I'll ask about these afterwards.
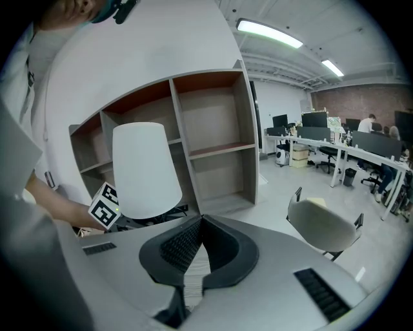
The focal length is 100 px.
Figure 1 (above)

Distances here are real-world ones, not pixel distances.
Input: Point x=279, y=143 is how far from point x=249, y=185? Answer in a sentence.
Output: Measured in 3D, the distance from point x=249, y=185 to point x=279, y=143 is 3.40 m.
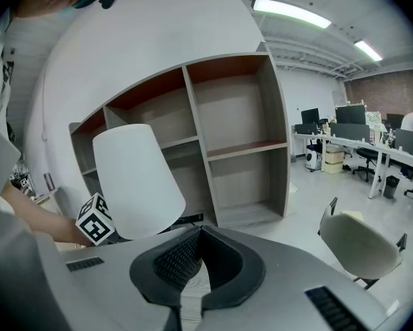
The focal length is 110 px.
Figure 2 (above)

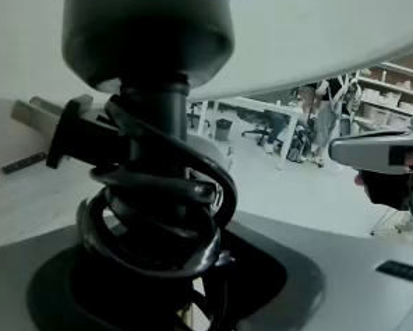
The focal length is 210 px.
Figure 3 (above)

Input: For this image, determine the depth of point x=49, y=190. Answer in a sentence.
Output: Relative to the camera, point x=49, y=190 sits at a depth of 0.53 m.
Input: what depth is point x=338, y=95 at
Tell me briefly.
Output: The z-distance from the camera to point x=338, y=95 is 2.71 m.
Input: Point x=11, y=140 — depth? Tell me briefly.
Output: Along the camera's viewing axis, point x=11, y=140 is 0.55 m out.
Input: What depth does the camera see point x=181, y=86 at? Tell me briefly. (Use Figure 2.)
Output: The depth of point x=181, y=86 is 0.38 m.
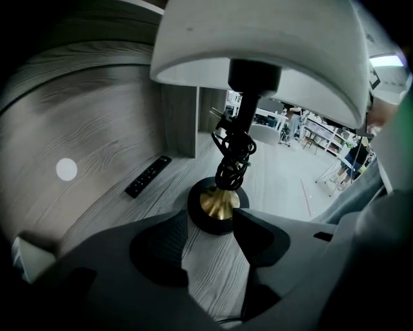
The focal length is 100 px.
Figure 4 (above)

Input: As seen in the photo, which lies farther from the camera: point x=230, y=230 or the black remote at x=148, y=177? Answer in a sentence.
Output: In terms of distance to the camera, between point x=230, y=230 and the black remote at x=148, y=177 the larger belongs to the black remote at x=148, y=177.
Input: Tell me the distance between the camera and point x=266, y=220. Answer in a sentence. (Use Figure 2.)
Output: By my estimate, point x=266, y=220 is 0.38 m from the camera.
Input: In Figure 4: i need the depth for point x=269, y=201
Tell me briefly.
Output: Point x=269, y=201 sits 0.23 m from the camera.
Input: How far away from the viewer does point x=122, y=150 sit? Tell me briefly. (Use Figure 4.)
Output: The z-distance from the camera to point x=122, y=150 is 0.22 m.
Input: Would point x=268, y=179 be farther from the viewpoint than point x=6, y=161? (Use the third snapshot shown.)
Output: yes
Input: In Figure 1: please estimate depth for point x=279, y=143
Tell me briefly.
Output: The distance from the camera to point x=279, y=143 is 2.81 m.
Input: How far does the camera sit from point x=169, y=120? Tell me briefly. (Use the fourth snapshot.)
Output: The camera depth at point x=169, y=120 is 0.30 m.
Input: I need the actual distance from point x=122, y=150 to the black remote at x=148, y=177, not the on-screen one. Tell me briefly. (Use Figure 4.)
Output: Point x=122, y=150 and the black remote at x=148, y=177 are 0.11 m apart.
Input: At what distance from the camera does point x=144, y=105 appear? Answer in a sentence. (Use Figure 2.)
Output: The estimated depth of point x=144, y=105 from the camera is 0.42 m.
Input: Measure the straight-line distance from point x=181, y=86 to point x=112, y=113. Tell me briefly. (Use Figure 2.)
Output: Point x=181, y=86 and point x=112, y=113 are 0.29 m apart.
